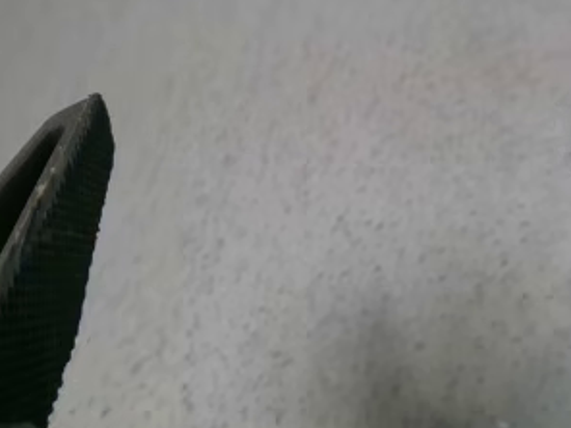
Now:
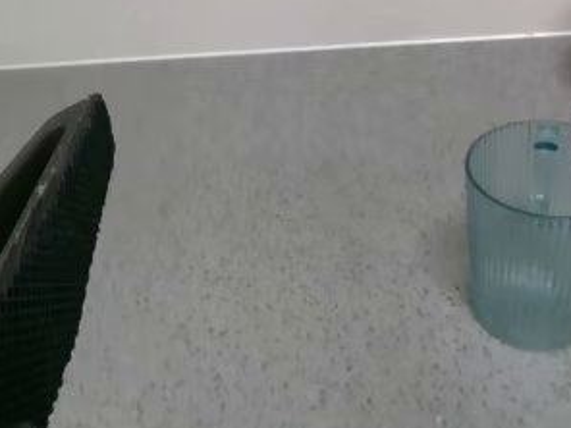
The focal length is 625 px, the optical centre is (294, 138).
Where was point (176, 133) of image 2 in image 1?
[315, 10]
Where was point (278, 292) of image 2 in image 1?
[430, 184]
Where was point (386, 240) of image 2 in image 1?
[541, 126]
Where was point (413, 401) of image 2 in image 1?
[569, 299]
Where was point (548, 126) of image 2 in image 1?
out of view
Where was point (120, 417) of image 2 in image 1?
[295, 303]
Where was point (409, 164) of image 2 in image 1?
[567, 35]
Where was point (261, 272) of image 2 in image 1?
[412, 163]
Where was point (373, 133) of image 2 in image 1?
out of view
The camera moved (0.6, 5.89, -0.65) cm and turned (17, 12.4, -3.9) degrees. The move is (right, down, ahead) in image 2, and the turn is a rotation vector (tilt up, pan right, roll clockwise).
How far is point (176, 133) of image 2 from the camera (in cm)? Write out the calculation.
In image 1: (315, 10)
Lens distortion: small
Without the rotation = (315, 10) rotated by (-17, -12.4, 3.9) degrees = (181, 194)
Disparity in y = 194 - 133 = 61 px
Pixels from centre = 194 - 138 = 56 px
Depth = (focal length · move down - pixels from centre · move ahead) / disparity = (625 · 5.89 - 56 · (-0.65)) / 61 = (3681.25 - (-36.4)) / 61 = 3717.65 / 61 = 60.9 cm
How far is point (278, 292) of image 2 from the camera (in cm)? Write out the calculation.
In image 1: (430, 184)
Lens distortion: small
Without the rotation = (430, 184) rotated by (-17, -12.4, 3.9) degrees = (286, 383)
Disparity in y = 383 - 292 = 91 px
Pixels from centre = 383 - 138 = 245 px
Depth = (focal length · move down - pixels from centre · move ahead) / disparity = (625 · 5.89 - 245 · (-0.65)) / 91 = (3681.25 - (-159.25)) / 91 = 3840.5 / 91 = 42.2 cm
